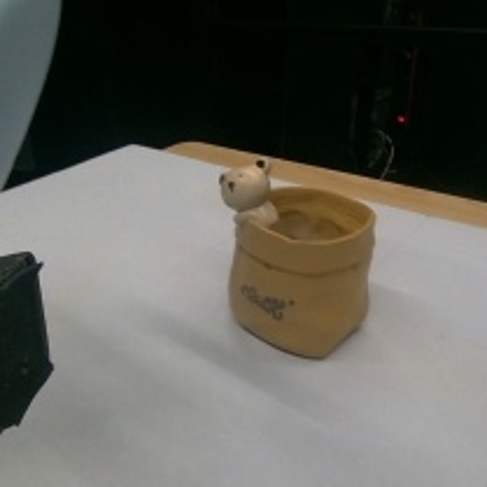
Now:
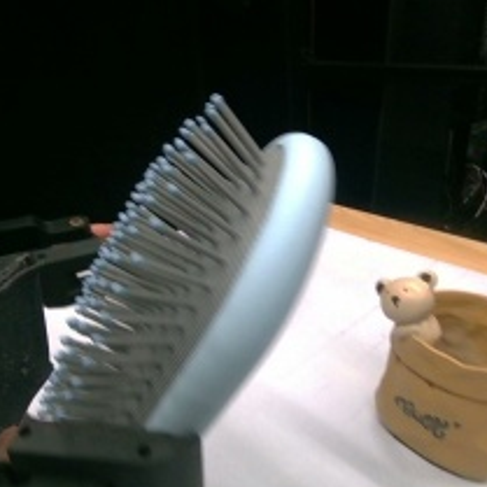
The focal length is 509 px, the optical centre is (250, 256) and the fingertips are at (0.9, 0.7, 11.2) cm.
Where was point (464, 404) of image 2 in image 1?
[296, 280]
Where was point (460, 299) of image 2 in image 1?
[303, 194]
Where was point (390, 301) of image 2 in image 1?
[227, 188]
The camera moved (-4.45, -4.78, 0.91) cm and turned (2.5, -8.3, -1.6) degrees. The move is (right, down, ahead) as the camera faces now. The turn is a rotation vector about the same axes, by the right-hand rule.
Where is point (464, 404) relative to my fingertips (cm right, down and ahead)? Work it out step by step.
Same point in image 1: (296, 280)
Lens distortion: small
Without the rotation = (296, 280) rotated by (-2.5, 8.3, 1.6) degrees = (371, 306)
Shift in y = 306 − 404 = -98 px
Pixels from centre = 306 − 256 = 50 px
Depth = (focal length × move down − pixels from centre × move ahead) / shift = (509 × (-4.78) − 50 × 0.91) / (-98) = (-2433.02 − 45.5) / (-98) = -2478.52 / (-98) = 25.3 cm
Right of the camera = (x − centre x) × depth / focal length = (464 − 250) × 25.3 / 509 = 10.6 cm
Down from the camera = (y − centre y) × depth / focal length = (404 − 256) × 25.3 / 509 = 7.4 cm
From the fingertips = (right, down, depth) − fingertips = (10.6, 7.4, 25.3) − (0.9, 0.7, 11.2) = (9.7, 6.7, 14.1) cm
Between the fingers? no
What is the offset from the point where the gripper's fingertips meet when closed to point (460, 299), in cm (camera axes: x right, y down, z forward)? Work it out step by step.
Same point in image 1: (303, 194)
Lens distortion: small
Without the rotation = (303, 194) rotated by (-2.5, 8.3, 1.6) degrees = (380, 218)
Shift in y = 218 − 299 = -81 px
Pixels from centre = 218 − 256 = -38 px
Depth = (focal length × move down − pixels from centre × move ahead) / shift = (509 × (-4.78) − (-38) × 0.91) / (-81) = (-2433.02 − (-34.58)) / (-81) = -2398.44 / (-81) = 29.6 cm
Right of the camera = (x − centre x) × depth / focal length = (460 − 250) × 29.6 / 509 = 12.2 cm
Down from the camera = (y − centre y) × depth / focal length = (299 − 256) × 29.6 / 509 = 2.5 cm
From the fingertips = (right, down, depth) − fingertips = (12.2, 2.5, 29.6) − (0.9, 0.7, 11.2) = (11.3, 1.8, 18.4) cm
Between the fingers? no
